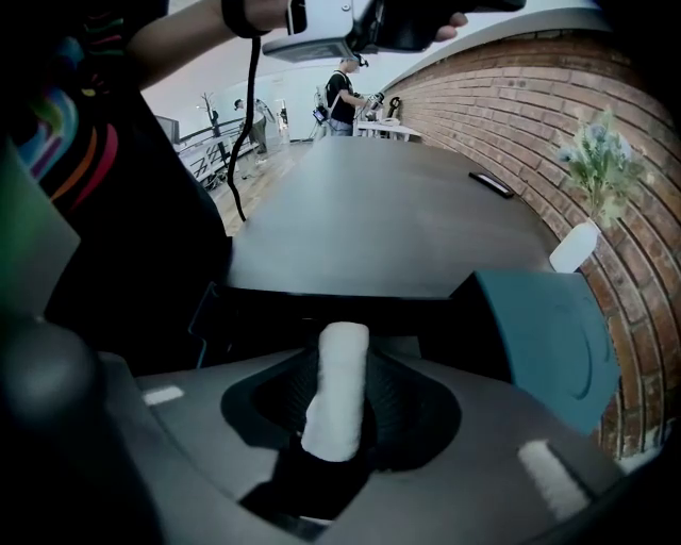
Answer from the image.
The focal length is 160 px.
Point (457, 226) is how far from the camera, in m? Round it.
about 0.24 metres

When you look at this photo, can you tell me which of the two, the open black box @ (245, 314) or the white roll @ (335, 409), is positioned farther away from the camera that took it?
the open black box

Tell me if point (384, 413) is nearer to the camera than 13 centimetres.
yes

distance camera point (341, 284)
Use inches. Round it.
about 7 inches

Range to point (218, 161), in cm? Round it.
about 262 centimetres

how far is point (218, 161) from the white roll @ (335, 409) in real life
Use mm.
about 4580 millimetres

